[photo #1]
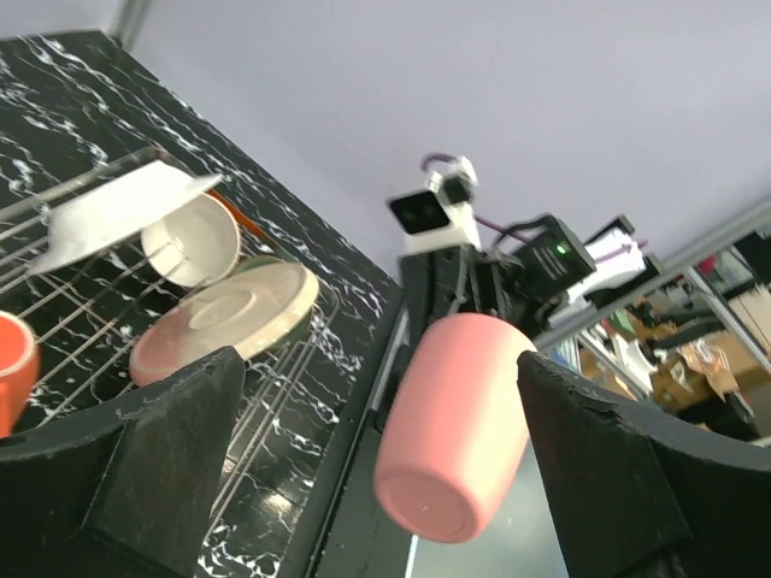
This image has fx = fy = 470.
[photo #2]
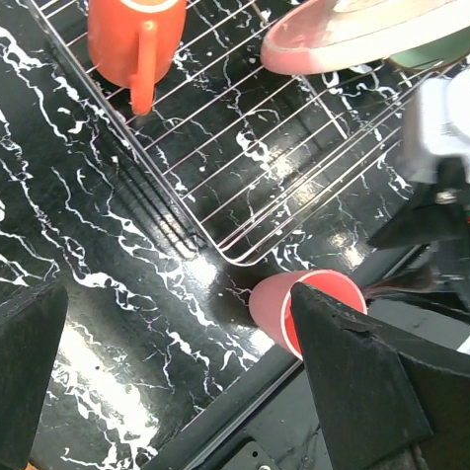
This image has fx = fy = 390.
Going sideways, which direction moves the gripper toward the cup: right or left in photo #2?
Left
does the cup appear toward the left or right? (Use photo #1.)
Left
